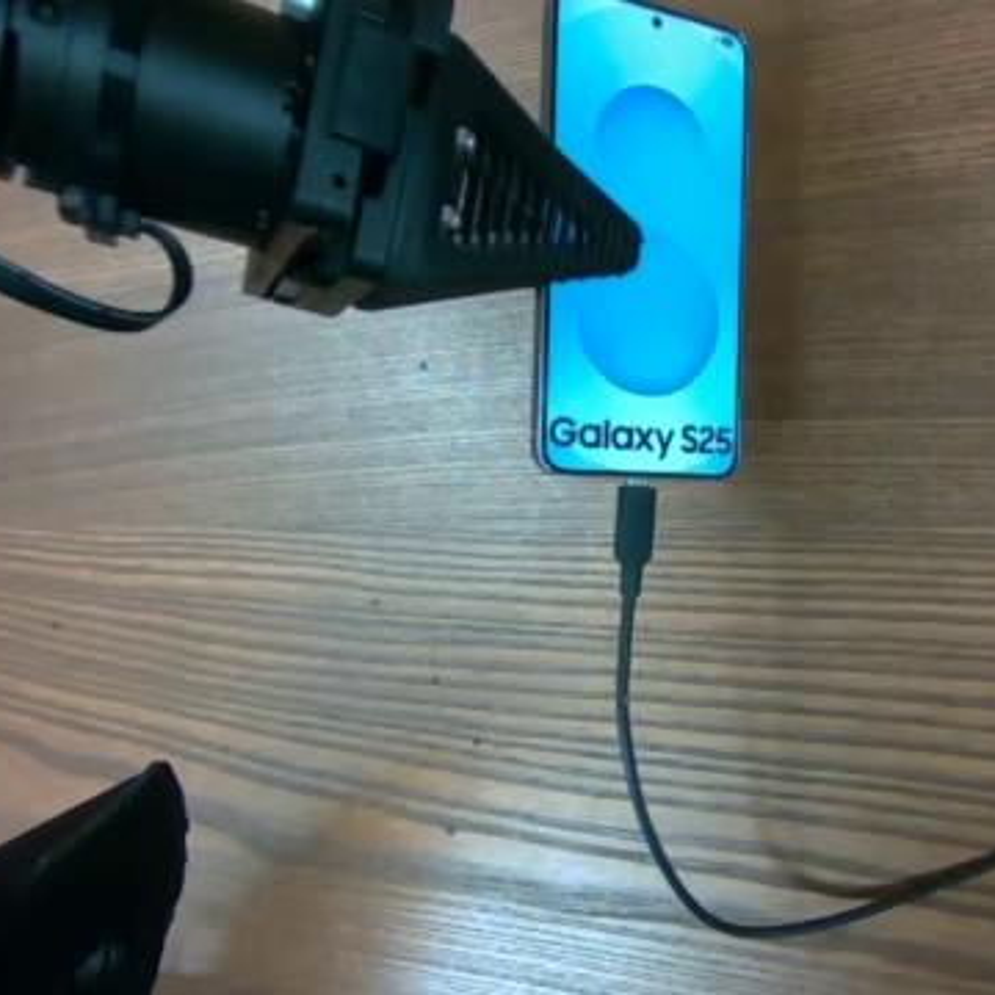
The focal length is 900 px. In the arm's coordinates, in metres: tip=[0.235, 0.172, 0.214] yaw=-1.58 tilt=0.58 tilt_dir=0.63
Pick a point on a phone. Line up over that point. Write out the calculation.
Phone: pixel (648, 67)
Where the gripper would land: (860, 614)
Offset right in the picture ≈ -0.057 m
Offset up in the picture ≈ 0.171 m
Picture right, in the arm's axes = (cos(yaw), sin(yaw)) = (cos(-1.58), sin(-1.58)) = (-0.009, -1.000)
Picture up, in the arm's axes = (-sin(yaw), cos(yaw)) = (1.000, -0.009)
Move = offset right * picture right + offset up * picture up = -0.057 * (-0.009, -1.000) + 0.171 * (1.000, -0.009) = (0.172, 0.055) m
Goal = tip + move = (0.235, 0.172) + (0.172, 0.055) = (0.407, 0.227) m
Length of the move = sqrt(0.172^2 + 0.055^2) = 0.181 m
Lined up already (within 0.02 m)? 0.181 >= 0.02, so no
